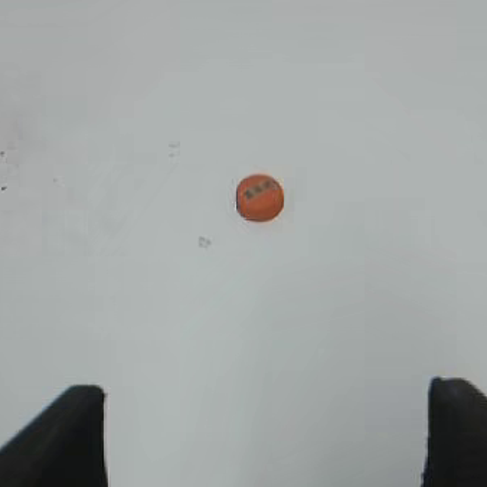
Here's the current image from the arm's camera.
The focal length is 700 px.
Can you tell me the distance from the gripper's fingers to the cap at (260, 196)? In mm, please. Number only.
303

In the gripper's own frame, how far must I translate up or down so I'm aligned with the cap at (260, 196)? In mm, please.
47 down

